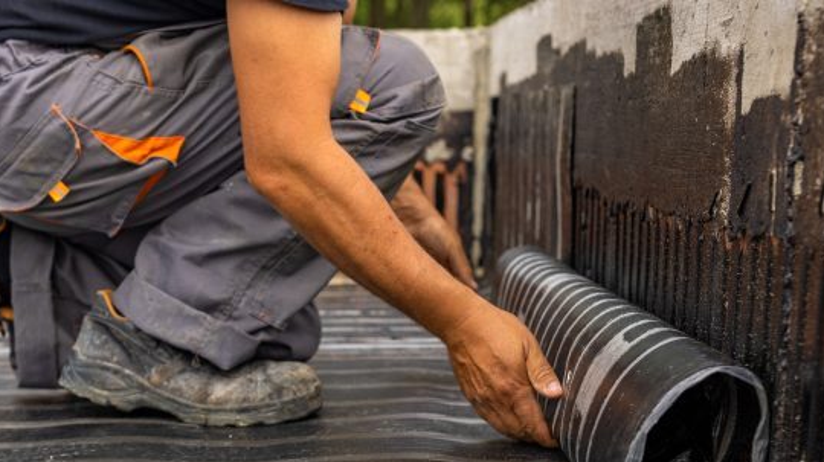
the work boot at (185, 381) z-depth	3.08 m
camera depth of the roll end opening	2.60 m
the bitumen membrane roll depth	2.47 m
